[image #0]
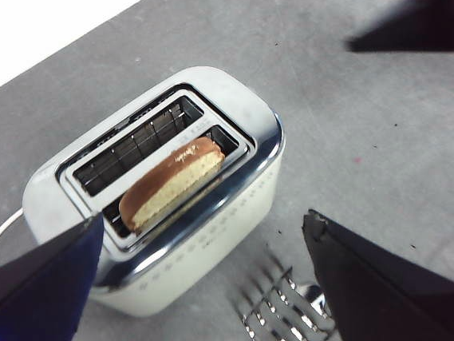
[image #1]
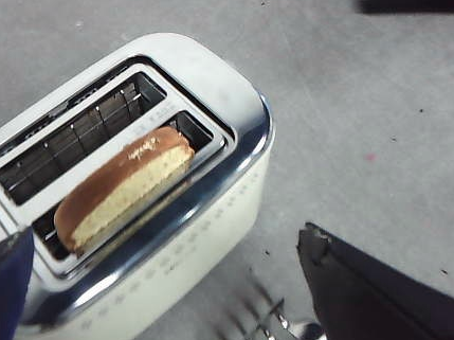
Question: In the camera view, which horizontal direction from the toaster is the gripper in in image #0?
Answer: right

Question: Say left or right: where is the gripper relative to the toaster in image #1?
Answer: right

